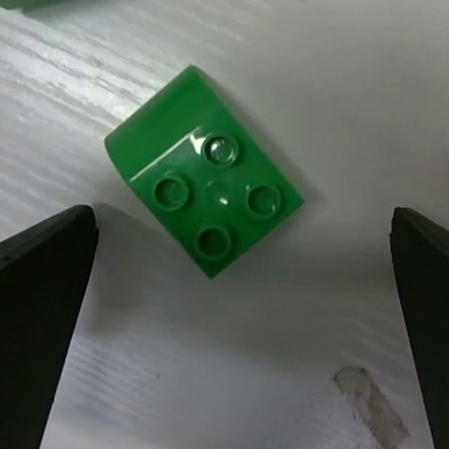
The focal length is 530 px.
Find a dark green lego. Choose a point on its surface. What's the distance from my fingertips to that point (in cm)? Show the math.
Where the fingertips would meet: at (240, 219), depth ≈ 14.9 cm
Dark green lego: at (182, 151), depth ≈ 13.1 cm
Ahead = object depth - fingertip depth = 13.1 - 14.9 = -1.8 cm
Right of the fingertips ≈ -1.4 cm
Down from the fingertips ≈ -1.9 cm
Straight-line distance = √(ahead² + right² + down²) = √((-1.8)² + (-1.4)² + (-1.9)²) = 3.0 cm
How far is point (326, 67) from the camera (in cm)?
14.9
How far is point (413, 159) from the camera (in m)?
0.151
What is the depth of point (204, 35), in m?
0.148
